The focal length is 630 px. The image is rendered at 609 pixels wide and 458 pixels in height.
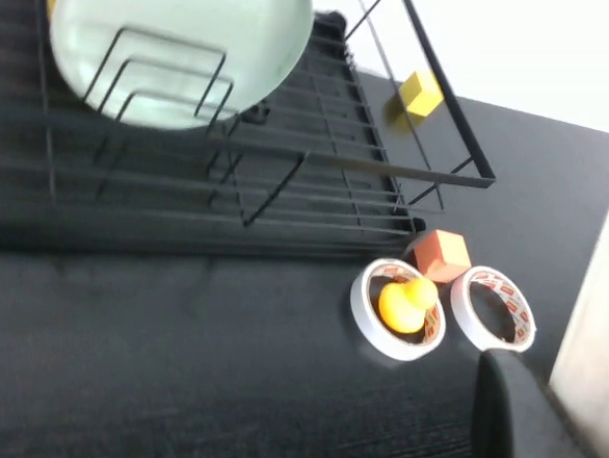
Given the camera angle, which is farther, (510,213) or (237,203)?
(510,213)

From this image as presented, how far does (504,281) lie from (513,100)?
385 millimetres

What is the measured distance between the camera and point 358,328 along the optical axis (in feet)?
1.808

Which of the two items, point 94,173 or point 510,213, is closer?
point 94,173

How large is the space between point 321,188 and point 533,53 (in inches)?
17.85

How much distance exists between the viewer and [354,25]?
0.750 metres

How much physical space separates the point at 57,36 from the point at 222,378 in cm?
27.8

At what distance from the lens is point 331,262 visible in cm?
57.8

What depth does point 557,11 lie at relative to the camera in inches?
32.01

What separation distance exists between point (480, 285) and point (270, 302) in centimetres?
26.2

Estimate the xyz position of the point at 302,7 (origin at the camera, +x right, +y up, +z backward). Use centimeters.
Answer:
(-0.1, 17.7, -50.9)

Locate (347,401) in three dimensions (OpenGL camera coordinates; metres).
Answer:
(0.035, -0.139, -0.504)

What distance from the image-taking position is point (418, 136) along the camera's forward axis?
77.0 centimetres

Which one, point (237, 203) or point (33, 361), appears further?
point (237, 203)

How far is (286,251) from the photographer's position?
55.2cm

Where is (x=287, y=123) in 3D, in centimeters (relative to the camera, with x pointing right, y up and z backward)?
(-1.8, 10.8, -64.3)

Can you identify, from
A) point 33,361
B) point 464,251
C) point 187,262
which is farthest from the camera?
point 464,251

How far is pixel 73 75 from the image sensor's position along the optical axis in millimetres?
484

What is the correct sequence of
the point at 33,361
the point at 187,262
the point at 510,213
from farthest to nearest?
the point at 510,213, the point at 187,262, the point at 33,361

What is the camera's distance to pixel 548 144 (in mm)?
943

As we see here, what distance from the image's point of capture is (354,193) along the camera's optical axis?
62.5 centimetres

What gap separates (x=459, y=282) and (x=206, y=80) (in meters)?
0.314

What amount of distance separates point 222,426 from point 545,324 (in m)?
0.409
